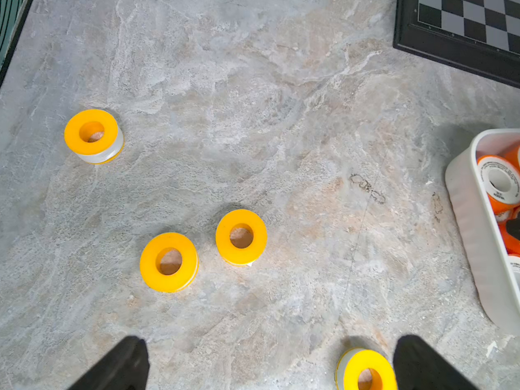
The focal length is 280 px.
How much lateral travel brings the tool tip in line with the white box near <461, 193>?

Estimate: 25.3 centimeters right.

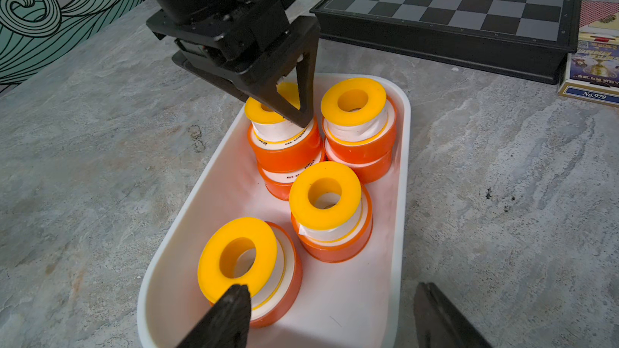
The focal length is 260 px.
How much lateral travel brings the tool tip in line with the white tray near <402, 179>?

Estimate: 5.1 centimeters right.

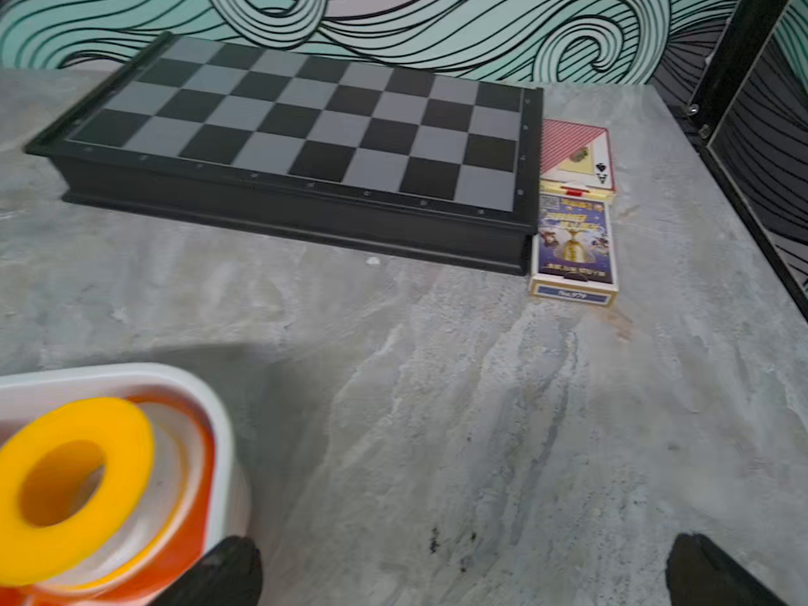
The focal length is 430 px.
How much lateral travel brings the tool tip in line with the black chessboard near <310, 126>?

Estimate: 11.7 centimeters left.

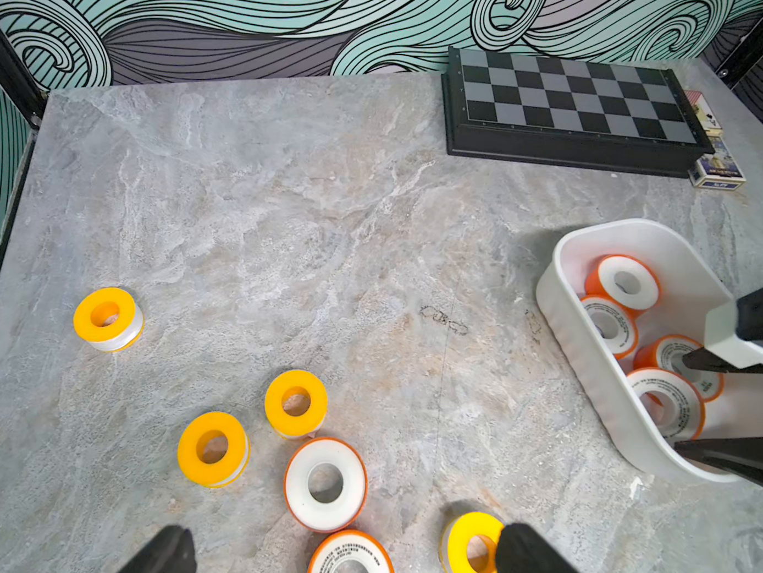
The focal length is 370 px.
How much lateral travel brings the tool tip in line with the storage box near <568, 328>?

Estimate: 23.3 centimeters right.

